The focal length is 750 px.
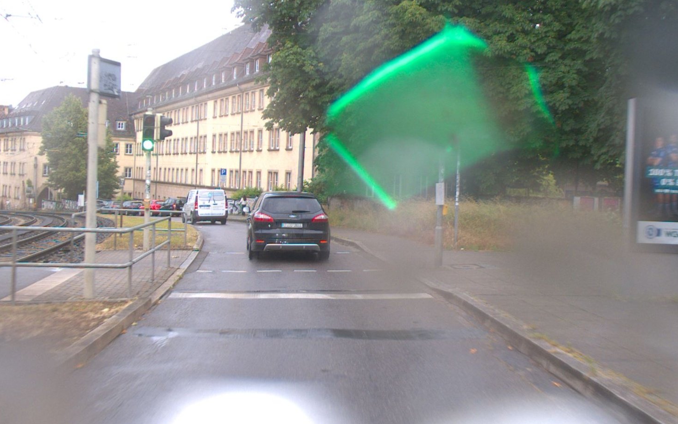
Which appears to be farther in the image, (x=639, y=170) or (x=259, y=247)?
(x=259, y=247)

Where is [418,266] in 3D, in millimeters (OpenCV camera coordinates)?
(1587, 1032, 14927)

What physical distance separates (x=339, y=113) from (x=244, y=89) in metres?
40.2

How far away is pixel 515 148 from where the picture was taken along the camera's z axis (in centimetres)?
3420

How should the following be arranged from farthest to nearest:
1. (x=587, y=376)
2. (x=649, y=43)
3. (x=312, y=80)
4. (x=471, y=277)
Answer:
(x=312, y=80)
(x=649, y=43)
(x=471, y=277)
(x=587, y=376)

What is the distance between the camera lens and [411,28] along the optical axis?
95.2 ft

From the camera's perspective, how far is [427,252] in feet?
60.8

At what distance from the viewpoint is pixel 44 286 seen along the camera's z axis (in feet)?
35.6

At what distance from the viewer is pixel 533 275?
13099 mm

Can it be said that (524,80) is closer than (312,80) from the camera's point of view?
Yes

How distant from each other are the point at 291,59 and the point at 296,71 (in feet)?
2.98

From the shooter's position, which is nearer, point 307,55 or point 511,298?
point 511,298

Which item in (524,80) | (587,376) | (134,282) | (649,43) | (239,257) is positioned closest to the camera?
(587,376)

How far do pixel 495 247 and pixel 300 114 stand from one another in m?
17.8

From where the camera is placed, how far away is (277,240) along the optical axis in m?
15.5

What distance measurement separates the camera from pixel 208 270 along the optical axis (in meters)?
14.5

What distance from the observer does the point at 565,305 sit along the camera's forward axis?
9296mm

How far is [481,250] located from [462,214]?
2.63m

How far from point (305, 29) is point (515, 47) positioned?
1524cm

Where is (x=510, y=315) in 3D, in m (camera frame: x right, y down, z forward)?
(1.97, 1.13, 8.61)

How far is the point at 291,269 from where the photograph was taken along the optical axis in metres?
15.3

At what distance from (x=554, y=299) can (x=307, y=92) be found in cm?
2512

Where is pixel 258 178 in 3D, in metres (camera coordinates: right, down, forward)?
(-7.90, -3.14, 73.62)
